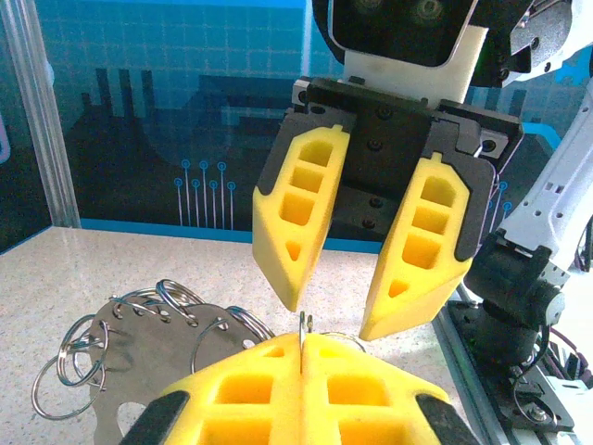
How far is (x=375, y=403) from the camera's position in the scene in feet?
0.231

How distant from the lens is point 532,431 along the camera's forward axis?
345 millimetres

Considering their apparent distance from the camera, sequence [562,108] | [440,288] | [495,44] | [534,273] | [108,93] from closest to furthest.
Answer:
[440,288] < [495,44] < [534,273] < [562,108] < [108,93]

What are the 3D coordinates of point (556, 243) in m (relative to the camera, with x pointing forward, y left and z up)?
(0.348, -0.254, -0.021)

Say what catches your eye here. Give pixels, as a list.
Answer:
- flat metal plate (158,356)
- keyring (302,324)

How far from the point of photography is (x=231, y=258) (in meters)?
0.636

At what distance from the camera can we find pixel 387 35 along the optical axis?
123mm

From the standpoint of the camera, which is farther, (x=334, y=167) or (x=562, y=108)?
(x=562, y=108)

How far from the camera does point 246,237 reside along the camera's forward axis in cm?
73.8

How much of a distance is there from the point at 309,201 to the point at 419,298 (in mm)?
47

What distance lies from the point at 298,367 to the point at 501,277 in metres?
0.368

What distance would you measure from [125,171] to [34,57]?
0.248 meters

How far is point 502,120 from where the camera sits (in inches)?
5.62

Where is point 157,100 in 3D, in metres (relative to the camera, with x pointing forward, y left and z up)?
(0.673, 0.260, 0.228)

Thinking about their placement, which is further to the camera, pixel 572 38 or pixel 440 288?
pixel 572 38

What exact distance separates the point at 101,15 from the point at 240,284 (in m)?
0.528

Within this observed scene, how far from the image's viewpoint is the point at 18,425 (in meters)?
0.331

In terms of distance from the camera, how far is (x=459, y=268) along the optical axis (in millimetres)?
112
